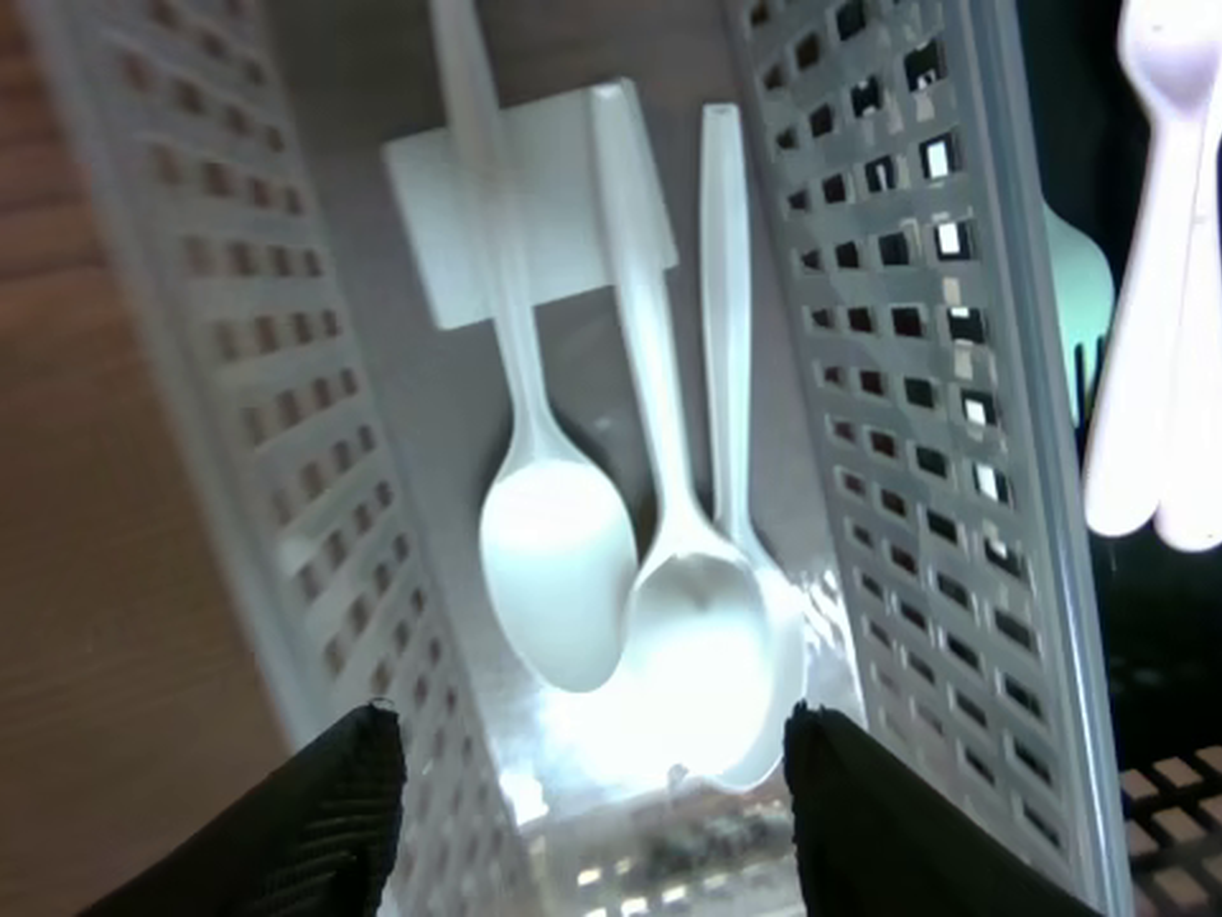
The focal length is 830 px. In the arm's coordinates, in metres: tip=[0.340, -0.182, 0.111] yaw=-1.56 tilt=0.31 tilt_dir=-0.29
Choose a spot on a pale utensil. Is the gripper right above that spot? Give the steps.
Pale utensil: pixel (556, 523)
Where the gripper would land: (541, 516)
Error right in the image ≈ 0.003 m
Error up in the image ≈ -0.002 m
Image right, in the arm's axes = (cos(yaw), sin(yaw)) = (cos(-1.56), sin(-1.56)) = (0.011, -1.000)
Image up, in the arm's axes = (-sin(yaw), cos(yaw)) = (1.000, 0.011)
Move = error right × image right + error up × image up = 0.003 × (0.011, -1.000) + (-0.002) × (1.000, 0.011) = (-0.002, -0.003) m
Target = tip + move = (0.340, -0.182) + (-0.002, -0.003) = (0.338, -0.185) m
Length of the move = √((-0.002)² + (-0.003)²) = 0.004 m
Lined up (within 0.02 m)? 0.004 < 0.02, so yes
